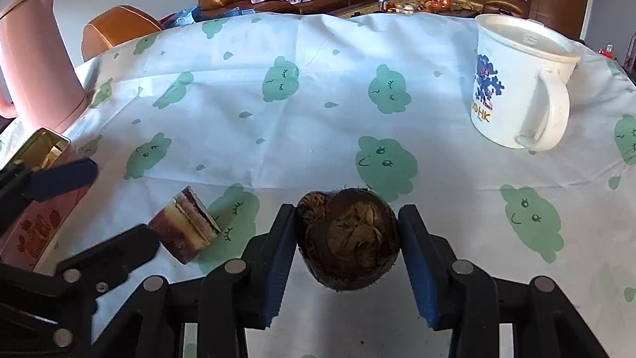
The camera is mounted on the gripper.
Q1. Where along the depth axis is the brown husky fruit, counting from the camera?
(A) 48 mm
(B) 69 mm
(C) 99 mm
A1. (C) 99 mm

Q2. 90 mm: is the brown husky fruit wider than that?
(A) No
(B) Yes
A2. (A) No

